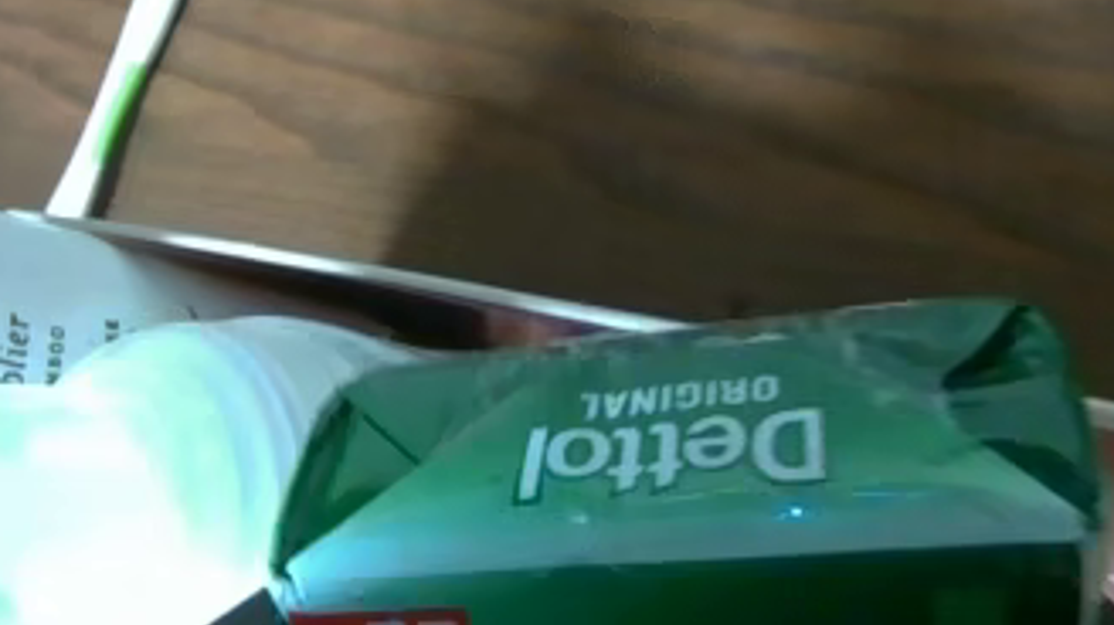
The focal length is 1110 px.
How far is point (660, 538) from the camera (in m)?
0.070
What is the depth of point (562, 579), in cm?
7.2
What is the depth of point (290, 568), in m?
0.076
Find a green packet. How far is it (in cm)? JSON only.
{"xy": [684, 565], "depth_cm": 7.0}
